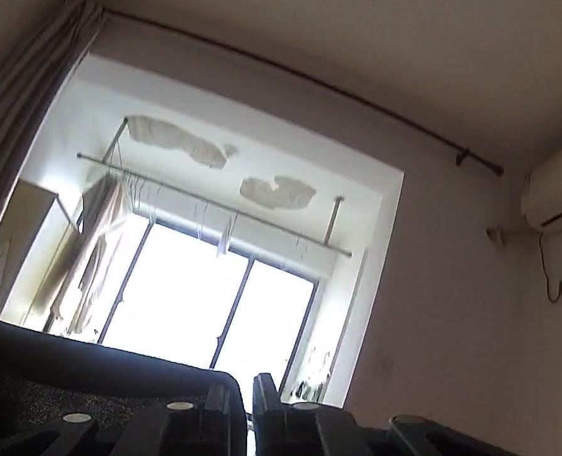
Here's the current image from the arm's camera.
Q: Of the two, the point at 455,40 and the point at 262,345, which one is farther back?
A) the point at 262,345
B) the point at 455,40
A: A)
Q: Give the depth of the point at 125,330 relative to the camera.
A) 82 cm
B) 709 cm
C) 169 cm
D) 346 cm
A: D)
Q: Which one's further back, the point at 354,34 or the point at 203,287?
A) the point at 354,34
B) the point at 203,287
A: B)
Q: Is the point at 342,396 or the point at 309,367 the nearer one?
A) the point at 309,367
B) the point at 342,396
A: B)
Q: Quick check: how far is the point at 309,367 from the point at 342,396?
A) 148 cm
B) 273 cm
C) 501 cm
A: A)
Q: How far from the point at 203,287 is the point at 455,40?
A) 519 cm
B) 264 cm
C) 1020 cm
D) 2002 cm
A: B)
